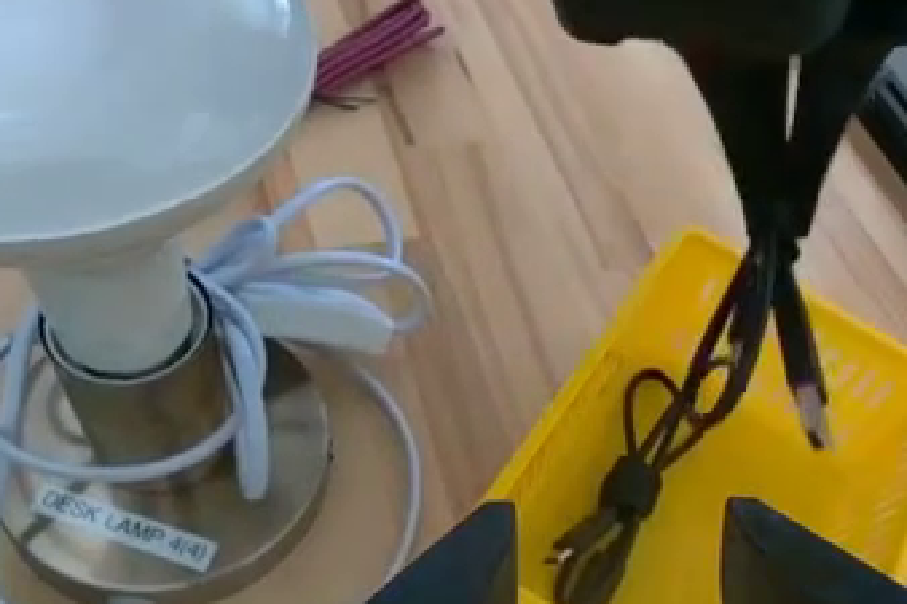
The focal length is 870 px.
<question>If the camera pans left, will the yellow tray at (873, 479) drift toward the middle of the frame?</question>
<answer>no</answer>
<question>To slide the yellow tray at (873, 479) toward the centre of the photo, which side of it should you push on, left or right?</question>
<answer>right</answer>
